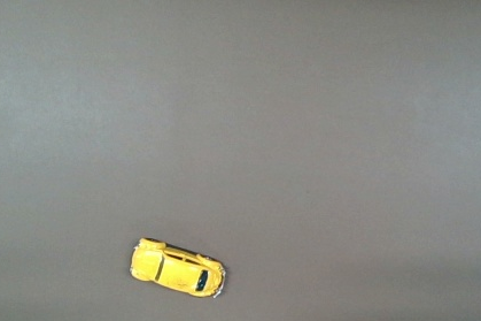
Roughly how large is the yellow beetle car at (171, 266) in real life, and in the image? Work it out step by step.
True size: about 10.7 cm
Endpoints: (133, 255), (223, 282)
Size in the image = sqrt((223 - 133)^2 + (282 - 255)^2) = 94 px
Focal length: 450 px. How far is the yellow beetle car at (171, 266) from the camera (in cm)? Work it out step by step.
Distance from the camera = focal length * true size / size in the image = 450 * 10.7 / 94 = 51.2 cm
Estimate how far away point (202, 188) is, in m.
0.528
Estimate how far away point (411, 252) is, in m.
0.540
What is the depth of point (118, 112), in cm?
51.6
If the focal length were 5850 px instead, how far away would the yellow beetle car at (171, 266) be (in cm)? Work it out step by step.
Distance from the camera = focal length * true size / size in the image = 5850 * 10.7 / 94 = 665.9 cm
